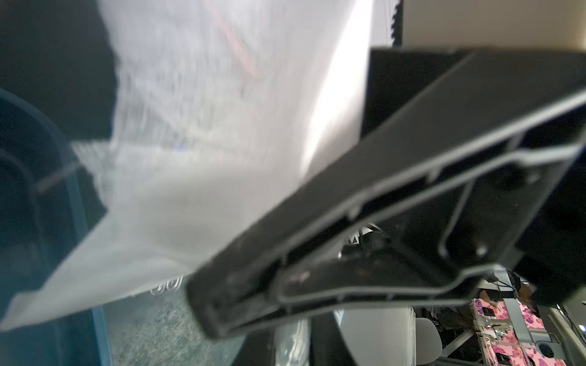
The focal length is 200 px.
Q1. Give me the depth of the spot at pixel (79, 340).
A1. 14.5 centimetres or so.

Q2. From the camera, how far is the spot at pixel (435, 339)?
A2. Roughly 95.8 centimetres.

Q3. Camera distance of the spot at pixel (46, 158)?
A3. Maybe 14.4 centimetres.

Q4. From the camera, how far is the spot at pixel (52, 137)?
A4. I'd estimate 13.3 centimetres.

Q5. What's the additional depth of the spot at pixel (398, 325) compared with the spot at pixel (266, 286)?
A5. It's 60.7 centimetres farther away.

